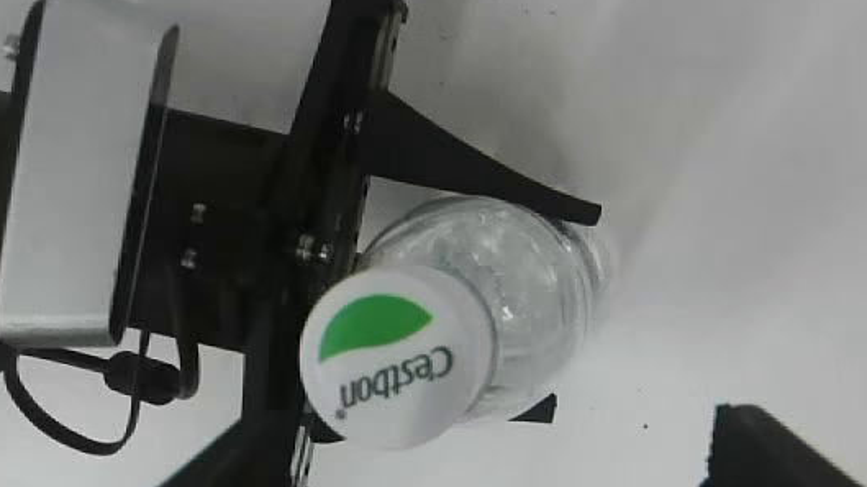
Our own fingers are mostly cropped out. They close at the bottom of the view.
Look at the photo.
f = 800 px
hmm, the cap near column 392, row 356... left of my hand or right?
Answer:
Left
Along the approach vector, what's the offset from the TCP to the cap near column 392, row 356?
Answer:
0.028 metres
